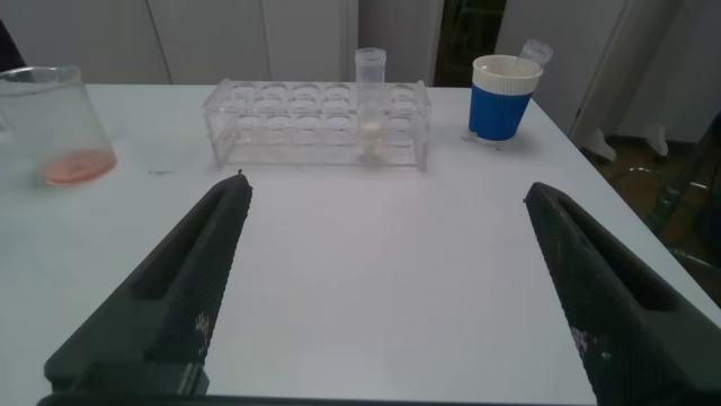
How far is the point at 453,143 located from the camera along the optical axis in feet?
1.501

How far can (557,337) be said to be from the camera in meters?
0.256

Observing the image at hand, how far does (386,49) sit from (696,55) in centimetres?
139.4

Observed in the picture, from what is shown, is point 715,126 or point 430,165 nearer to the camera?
point 430,165

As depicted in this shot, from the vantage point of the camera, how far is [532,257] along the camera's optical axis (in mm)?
313

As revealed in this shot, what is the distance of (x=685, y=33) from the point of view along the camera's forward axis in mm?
1506

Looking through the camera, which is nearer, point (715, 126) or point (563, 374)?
point (563, 374)

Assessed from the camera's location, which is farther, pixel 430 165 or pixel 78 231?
pixel 430 165

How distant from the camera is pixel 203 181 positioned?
0.397 metres

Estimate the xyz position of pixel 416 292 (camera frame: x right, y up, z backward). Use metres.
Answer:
(0.045, -0.067, -0.285)

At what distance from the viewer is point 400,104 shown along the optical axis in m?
0.411

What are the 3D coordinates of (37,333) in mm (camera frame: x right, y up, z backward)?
(-228, -90, -257)

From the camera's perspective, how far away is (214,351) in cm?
24.8

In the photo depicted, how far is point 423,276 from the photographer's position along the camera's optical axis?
0.297 m

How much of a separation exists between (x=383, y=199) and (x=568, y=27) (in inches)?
54.88

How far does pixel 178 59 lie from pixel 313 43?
1.920ft

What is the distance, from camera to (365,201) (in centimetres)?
37.1

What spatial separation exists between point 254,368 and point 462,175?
285 millimetres

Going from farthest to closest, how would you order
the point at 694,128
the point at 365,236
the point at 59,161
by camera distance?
the point at 694,128 → the point at 59,161 → the point at 365,236

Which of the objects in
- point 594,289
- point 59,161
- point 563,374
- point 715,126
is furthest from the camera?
point 715,126

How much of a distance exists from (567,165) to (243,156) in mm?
376

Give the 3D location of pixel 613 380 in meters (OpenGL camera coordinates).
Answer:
(0.056, -0.038, -0.080)

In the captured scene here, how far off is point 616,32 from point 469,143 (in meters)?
1.296
